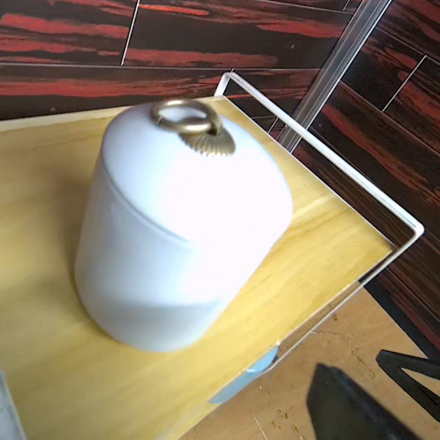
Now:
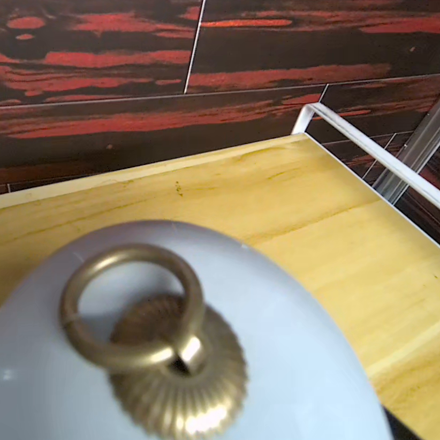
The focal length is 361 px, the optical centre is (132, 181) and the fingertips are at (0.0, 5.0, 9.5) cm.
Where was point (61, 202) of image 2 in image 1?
[55, 128]
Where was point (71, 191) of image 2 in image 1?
[61, 122]
